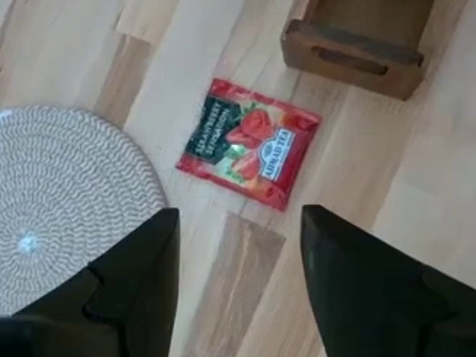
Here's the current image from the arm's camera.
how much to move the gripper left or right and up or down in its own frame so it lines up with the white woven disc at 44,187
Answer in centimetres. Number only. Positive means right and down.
[-11.9, 8.2]
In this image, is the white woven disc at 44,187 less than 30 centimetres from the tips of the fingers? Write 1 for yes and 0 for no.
1
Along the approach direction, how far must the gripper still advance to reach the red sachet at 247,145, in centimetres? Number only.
18.7
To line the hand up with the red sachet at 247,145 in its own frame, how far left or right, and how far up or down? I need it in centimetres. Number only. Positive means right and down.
[1.9, 4.6]
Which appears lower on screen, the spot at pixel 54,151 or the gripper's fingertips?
the gripper's fingertips
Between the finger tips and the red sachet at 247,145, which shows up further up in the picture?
the red sachet at 247,145
